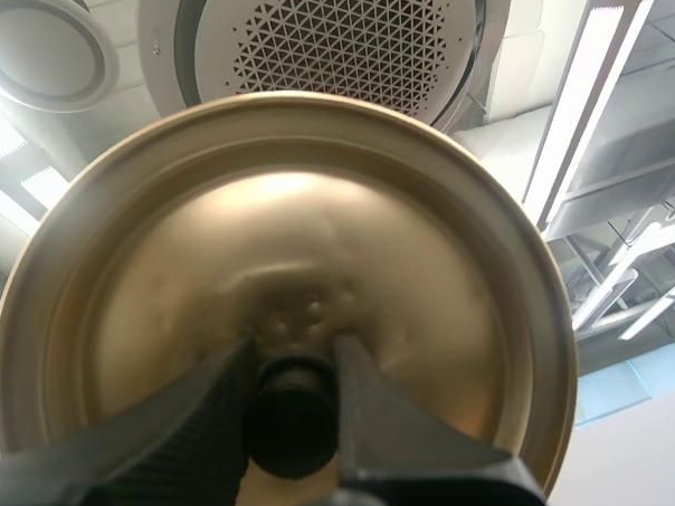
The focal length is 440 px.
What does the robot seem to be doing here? Gripping or handling a round metal object
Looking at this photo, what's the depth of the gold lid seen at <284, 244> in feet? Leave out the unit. 0.5
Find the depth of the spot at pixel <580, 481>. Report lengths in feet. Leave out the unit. 1.6
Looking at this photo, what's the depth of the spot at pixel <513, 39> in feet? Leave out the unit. 4.8
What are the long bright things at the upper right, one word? Lights
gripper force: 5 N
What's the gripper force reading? 5 N
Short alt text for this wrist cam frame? Round metal object near gripper, ceiling behind
